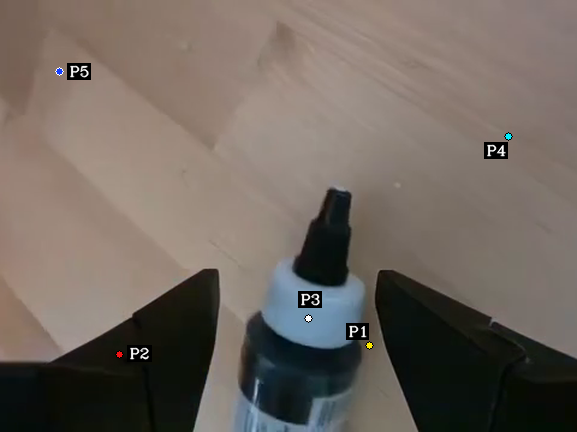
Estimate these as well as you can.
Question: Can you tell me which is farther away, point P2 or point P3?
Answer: Point P3.

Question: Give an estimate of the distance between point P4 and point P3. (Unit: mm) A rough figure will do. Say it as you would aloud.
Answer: Seventy millimetres.

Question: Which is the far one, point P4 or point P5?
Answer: Point P5.

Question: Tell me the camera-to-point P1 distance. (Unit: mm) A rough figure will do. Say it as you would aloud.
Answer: One hundred twenty-seven millimetres.

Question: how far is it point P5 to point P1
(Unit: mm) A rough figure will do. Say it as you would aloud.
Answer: One hundred seventy-three millimetres.

